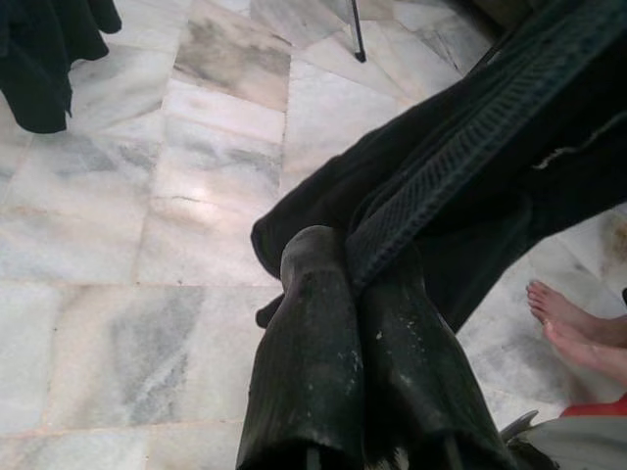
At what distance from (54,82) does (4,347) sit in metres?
0.476

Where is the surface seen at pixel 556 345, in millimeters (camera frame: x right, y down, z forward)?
(481, 220, 783)

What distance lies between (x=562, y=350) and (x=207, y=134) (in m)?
0.896

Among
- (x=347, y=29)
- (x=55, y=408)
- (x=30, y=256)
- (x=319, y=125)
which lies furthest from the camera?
(x=347, y=29)

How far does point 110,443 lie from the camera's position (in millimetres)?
600

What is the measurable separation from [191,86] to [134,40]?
21.4 cm

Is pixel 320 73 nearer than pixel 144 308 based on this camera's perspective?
No

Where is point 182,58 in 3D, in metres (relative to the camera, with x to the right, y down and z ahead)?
(-0.353, -0.466, 1.025)

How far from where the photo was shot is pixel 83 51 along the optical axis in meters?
0.793

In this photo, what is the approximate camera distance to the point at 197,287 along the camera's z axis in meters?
0.752

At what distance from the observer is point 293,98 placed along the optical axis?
104.3 centimetres

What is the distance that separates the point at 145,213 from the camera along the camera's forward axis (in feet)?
2.621

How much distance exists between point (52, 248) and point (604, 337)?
111.4cm

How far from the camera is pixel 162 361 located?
2.216ft

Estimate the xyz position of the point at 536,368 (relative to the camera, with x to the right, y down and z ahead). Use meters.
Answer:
(0.476, 0.289, 0.847)

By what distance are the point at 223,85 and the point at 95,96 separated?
302 mm

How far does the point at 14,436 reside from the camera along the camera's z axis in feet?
1.902

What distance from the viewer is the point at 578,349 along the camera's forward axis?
772 millimetres

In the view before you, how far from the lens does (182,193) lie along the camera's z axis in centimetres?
84.0

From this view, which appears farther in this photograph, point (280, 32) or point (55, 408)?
point (280, 32)

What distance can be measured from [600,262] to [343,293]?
120.5cm

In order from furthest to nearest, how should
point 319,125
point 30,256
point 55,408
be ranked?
point 319,125, point 30,256, point 55,408
